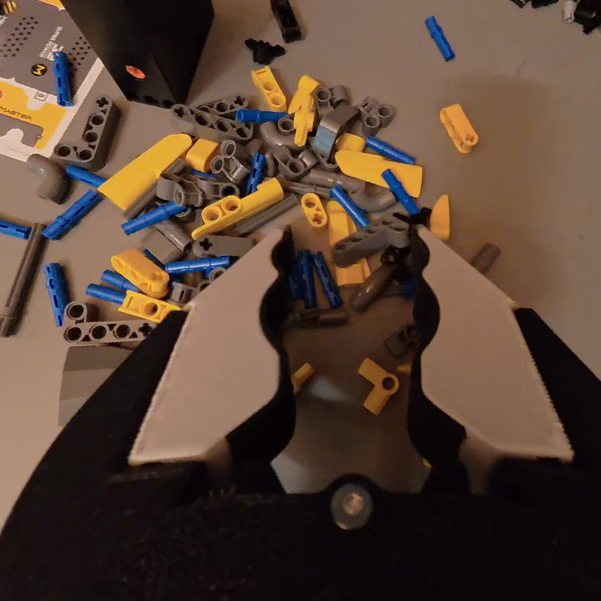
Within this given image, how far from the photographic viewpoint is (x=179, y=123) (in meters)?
0.15

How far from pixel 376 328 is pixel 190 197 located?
88mm

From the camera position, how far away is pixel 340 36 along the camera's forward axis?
0.568 ft

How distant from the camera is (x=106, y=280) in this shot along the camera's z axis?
153 mm

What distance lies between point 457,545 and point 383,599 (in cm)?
1.1

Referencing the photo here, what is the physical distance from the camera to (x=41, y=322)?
0.16 metres

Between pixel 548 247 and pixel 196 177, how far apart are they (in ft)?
0.51

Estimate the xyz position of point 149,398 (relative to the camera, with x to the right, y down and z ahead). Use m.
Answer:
(-0.028, 0.018, 0.078)

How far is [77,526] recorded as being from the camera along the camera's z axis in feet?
0.20

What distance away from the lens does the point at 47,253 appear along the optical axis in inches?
6.32

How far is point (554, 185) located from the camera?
15.9 cm

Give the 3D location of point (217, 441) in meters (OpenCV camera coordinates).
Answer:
(-0.013, 0.023, 0.069)

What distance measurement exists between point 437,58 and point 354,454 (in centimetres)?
18.7

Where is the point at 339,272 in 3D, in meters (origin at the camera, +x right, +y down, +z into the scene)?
(0.017, -0.012, 0.150)

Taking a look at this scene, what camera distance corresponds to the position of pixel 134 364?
0.09 meters

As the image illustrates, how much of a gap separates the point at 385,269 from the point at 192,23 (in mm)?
133

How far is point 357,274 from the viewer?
148 millimetres

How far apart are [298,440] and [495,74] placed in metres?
0.20
